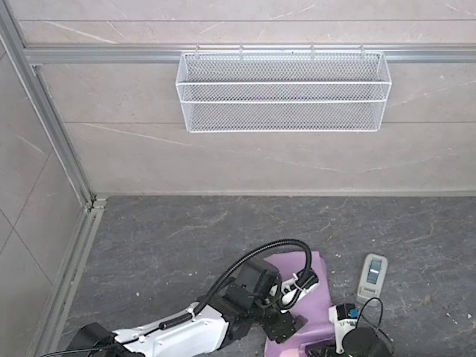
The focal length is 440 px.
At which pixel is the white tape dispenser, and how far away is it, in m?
(372, 279), 1.009 m
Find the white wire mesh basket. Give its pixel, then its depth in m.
(351, 96), 0.901 m
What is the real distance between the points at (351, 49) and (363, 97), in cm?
10.9
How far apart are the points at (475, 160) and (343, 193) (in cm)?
36.2
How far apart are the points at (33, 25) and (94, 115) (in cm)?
22.7
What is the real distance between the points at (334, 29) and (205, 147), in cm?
43.7
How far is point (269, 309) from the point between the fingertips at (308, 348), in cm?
18.6
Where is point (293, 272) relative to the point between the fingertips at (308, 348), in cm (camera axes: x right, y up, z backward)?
-3.5, 16.6, 10.7
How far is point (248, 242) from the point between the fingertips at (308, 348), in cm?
33.5
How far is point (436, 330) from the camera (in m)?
0.969
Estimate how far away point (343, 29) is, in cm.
90.7
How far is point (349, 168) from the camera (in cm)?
119.5
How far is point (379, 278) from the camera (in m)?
1.010
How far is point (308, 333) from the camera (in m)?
0.878
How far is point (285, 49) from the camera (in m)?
0.910
